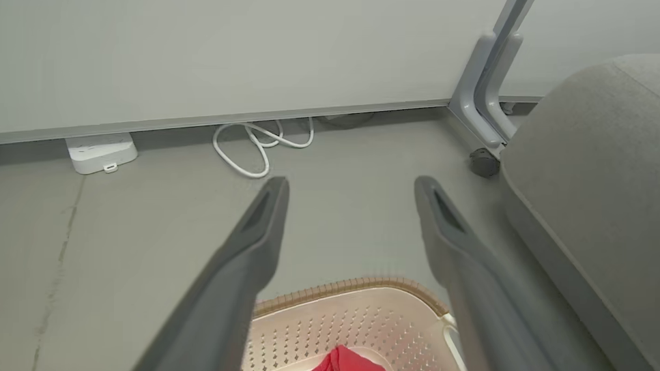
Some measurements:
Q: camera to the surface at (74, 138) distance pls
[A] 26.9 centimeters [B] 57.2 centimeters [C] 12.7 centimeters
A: [B]
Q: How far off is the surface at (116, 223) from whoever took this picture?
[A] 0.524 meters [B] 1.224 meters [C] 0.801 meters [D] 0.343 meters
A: [A]
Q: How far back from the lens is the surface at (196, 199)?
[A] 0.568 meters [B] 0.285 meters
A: [A]
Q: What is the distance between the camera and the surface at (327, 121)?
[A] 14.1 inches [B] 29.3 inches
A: [B]
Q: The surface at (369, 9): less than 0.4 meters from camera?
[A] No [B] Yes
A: [A]
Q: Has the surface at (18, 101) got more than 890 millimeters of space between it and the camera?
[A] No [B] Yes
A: [A]
